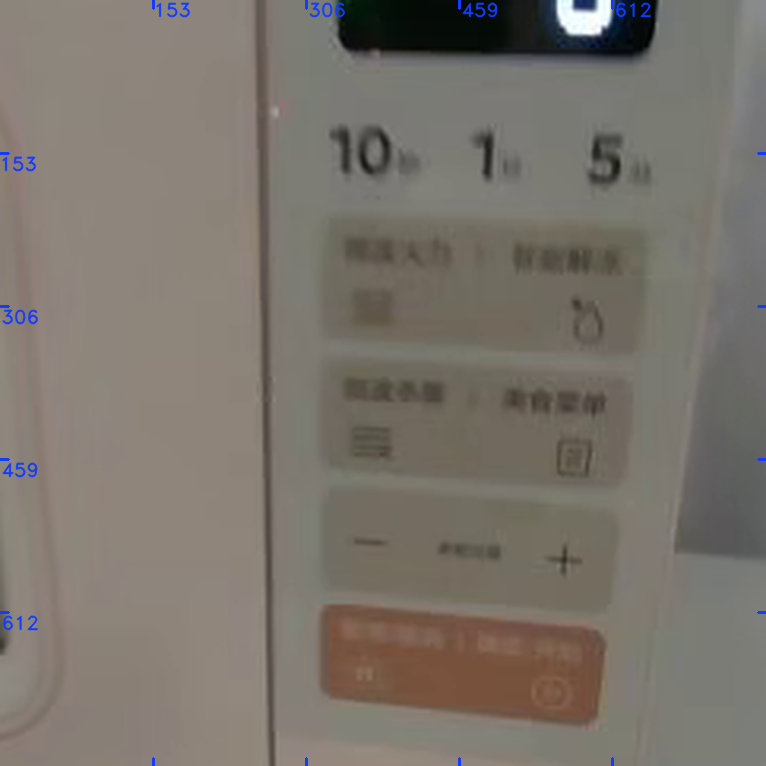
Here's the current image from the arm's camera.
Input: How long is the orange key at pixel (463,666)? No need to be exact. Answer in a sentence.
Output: Based on the photo, the length of the orange key at pixel (463,666) is estimated at 6 centimetres.
